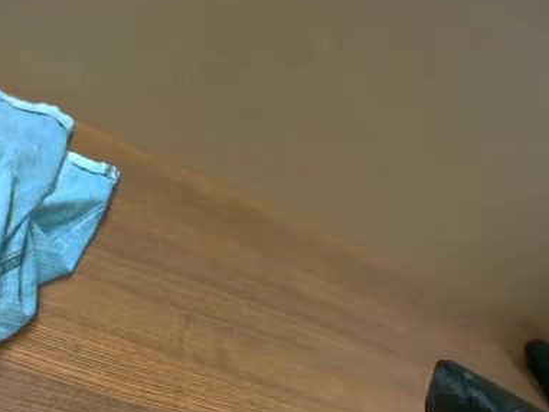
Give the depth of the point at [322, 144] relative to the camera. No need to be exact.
around 63 centimetres
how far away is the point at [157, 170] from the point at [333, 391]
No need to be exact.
around 32 centimetres
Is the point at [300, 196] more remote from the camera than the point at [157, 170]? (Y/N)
Y
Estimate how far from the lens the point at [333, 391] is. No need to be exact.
around 40 centimetres
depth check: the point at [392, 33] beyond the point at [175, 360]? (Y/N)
Y
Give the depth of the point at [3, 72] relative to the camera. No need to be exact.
around 53 centimetres
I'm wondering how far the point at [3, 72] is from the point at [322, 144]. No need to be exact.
around 41 centimetres
